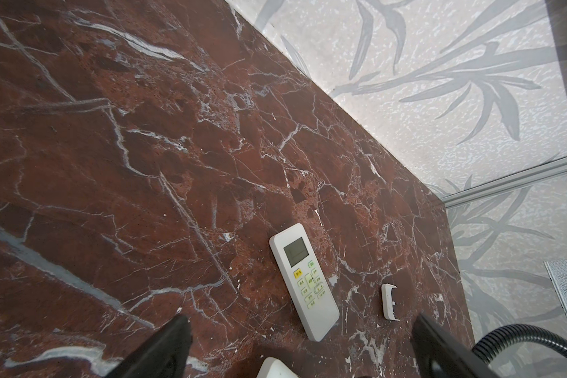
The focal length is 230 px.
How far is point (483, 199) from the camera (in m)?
0.77
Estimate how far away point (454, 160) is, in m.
0.69
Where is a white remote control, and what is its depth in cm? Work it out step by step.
Pixel: (310, 293)
Edge pixels: (284, 230), (326, 332)
Size in the image = √((326 - 284)² + (332 - 230)²) = 110 px
Actual size ≈ 13.1 cm
Depth = focal length × actual size / size in the image = 230 × 13.1 / 110 = 27.4 cm
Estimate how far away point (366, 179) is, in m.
0.50
